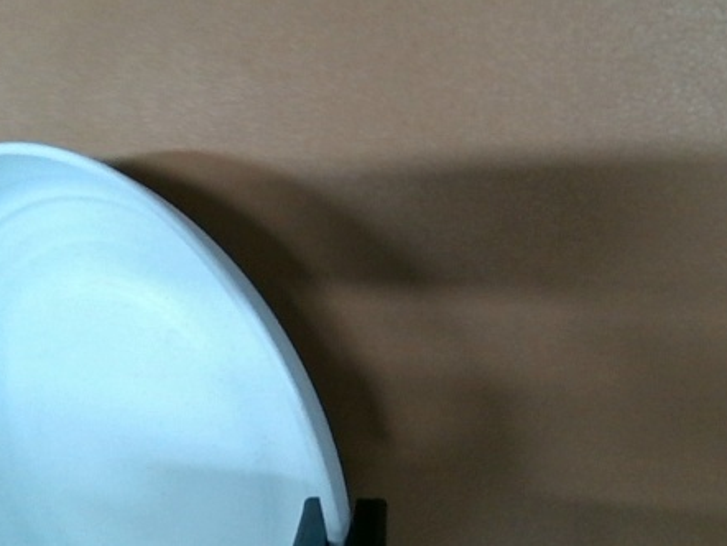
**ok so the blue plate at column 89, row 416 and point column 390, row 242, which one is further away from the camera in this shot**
blue plate at column 89, row 416

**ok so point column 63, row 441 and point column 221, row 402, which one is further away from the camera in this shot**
point column 63, row 441

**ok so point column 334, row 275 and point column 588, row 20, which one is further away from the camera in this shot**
point column 334, row 275

